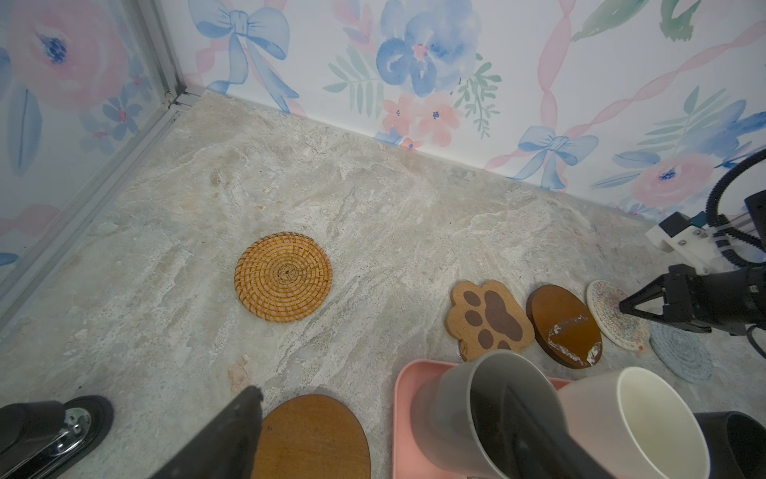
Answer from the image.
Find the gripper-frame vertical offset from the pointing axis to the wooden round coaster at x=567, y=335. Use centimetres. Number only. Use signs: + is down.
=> 17.3
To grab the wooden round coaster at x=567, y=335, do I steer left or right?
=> right
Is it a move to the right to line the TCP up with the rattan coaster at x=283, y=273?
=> No
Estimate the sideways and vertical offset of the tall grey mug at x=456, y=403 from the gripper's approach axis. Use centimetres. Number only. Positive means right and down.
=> [5.7, 9.6]
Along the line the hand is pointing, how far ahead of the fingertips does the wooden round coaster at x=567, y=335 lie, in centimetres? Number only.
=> 20.3
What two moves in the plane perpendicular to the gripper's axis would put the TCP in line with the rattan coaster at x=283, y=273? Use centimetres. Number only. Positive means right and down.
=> [-10.8, 7.9]
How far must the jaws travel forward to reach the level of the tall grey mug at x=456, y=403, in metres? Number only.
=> 0.062
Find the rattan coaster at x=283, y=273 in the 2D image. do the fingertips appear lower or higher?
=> Lower
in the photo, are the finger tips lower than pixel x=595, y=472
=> No
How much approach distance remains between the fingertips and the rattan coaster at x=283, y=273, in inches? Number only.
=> 7.8
